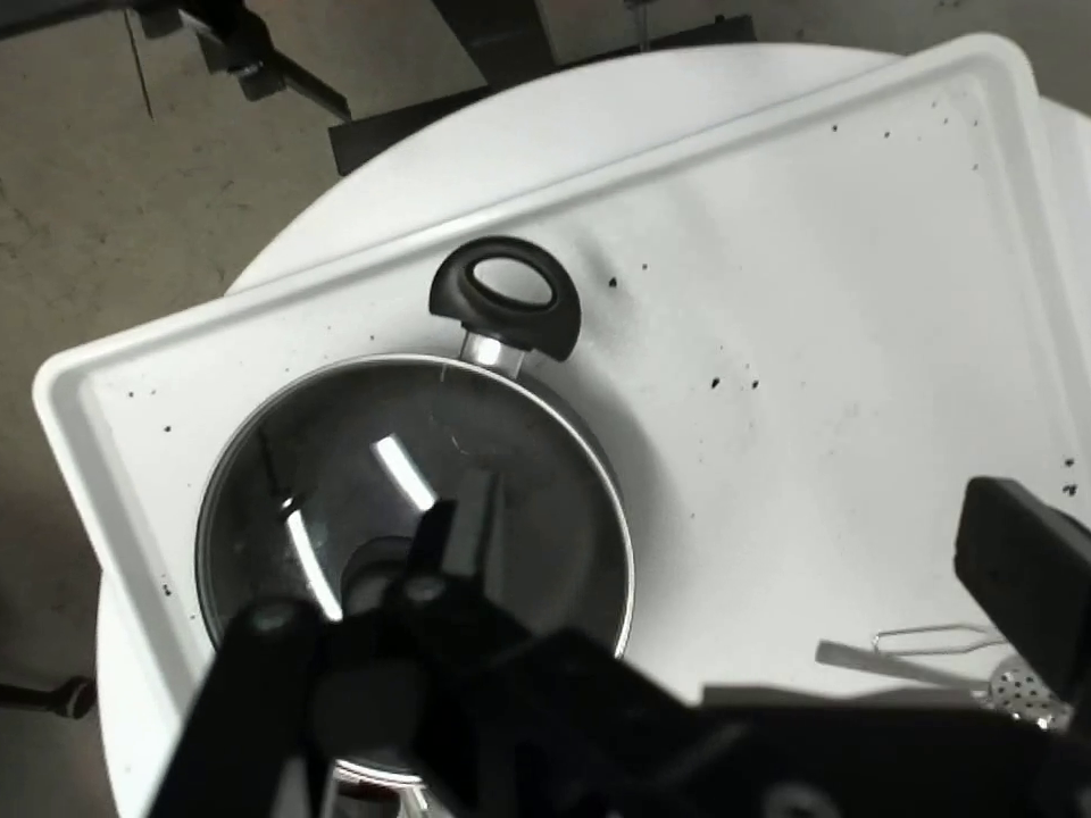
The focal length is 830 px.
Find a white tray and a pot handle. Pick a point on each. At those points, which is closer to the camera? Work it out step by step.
White tray: pixel (824, 245), depth ~ 51.7 cm
Pot handle: pixel (536, 327), depth ~ 43.6 cm
Comparison: 43.6 < 51.7
Closer: pot handle
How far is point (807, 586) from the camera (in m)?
0.551
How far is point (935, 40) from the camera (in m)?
1.201
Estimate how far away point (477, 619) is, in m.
0.109
